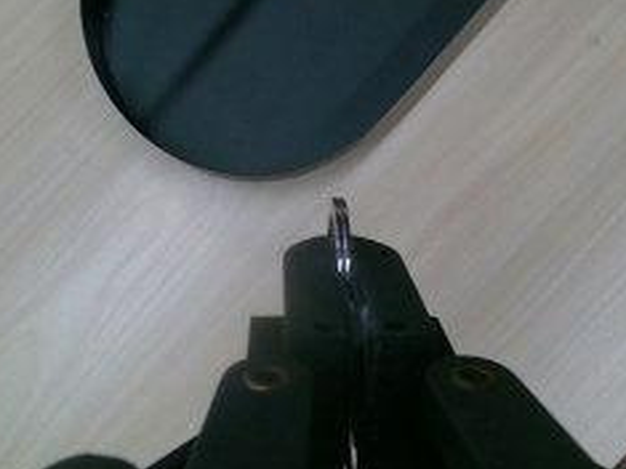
> The spot at pixel x=523, y=361: more than 20 centimetres from the lens or not? True or false?
true
> How far into the scene is the spot at pixel x=438, y=433, counting from the camera?
7.0 centimetres
> Which of the spot at pixel x=193, y=118 and the spot at pixel x=352, y=371 is the camera farther from?
the spot at pixel x=193, y=118
> depth from camera for the spot at pixel x=145, y=91
27.9 centimetres
> Range to the spot at pixel x=432, y=267?
28.5 centimetres
